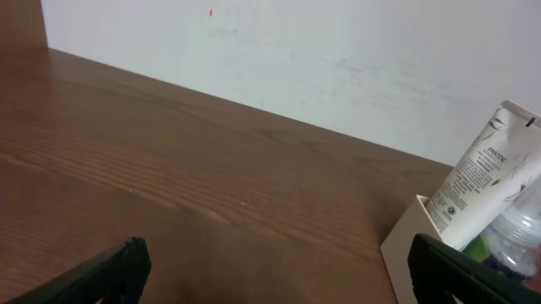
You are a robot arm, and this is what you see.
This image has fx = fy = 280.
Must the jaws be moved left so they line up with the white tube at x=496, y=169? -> No.
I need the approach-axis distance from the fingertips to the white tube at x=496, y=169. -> ~0.137 m.
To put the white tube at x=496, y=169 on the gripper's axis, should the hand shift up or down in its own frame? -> Down.
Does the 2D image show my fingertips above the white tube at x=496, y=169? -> No.
